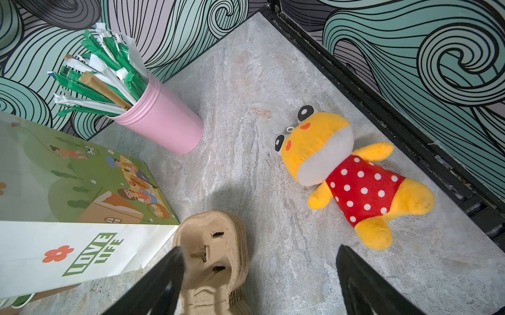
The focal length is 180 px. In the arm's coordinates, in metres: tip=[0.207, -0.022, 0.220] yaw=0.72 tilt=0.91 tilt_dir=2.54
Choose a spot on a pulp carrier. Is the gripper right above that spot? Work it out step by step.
Pulp carrier: at (216, 253)
Going straight down, the gripper lands at: (298, 243)
Offset right in the image: about -0.127 m
Offset up in the image: about -0.014 m
Image right, in the arm's axes = (cos(yaw), sin(yaw)) = (cos(0.72), sin(0.72)) = (0.752, 0.659)
Image up, in the arm's axes = (-sin(yaw), cos(yaw)) = (-0.659, 0.752)
Move = offset right * image right + offset up * image up = -0.127 * (0.752, 0.659) + (-0.014) * (-0.659, 0.752) = (-0.086, -0.094) m
New position = tip + move = (0.207, -0.022) + (-0.086, -0.094) = (0.121, -0.116) m
Length of the move = sqrt((-0.086)^2 + (-0.094)^2) = 0.127 m
Lined up (within 0.02 m)? 0.127 >= 0.02, so no
